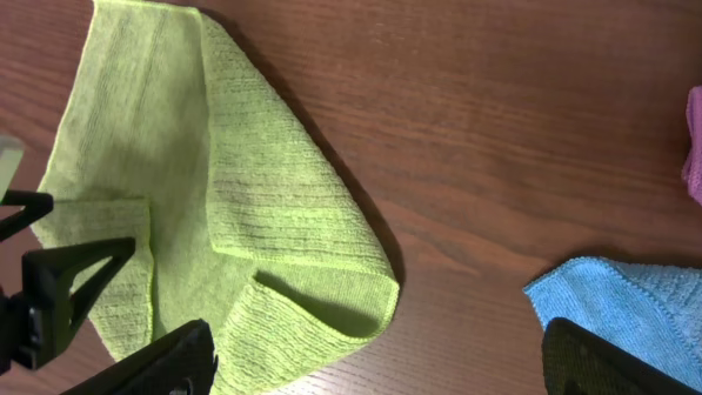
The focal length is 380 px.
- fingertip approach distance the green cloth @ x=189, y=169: 20.1 cm
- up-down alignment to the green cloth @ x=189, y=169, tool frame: Down 2.1 cm
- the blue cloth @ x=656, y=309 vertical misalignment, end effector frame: Down 7.3 cm
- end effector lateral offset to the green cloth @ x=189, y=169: Left 14.0 cm
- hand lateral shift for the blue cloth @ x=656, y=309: Right 16.4 cm
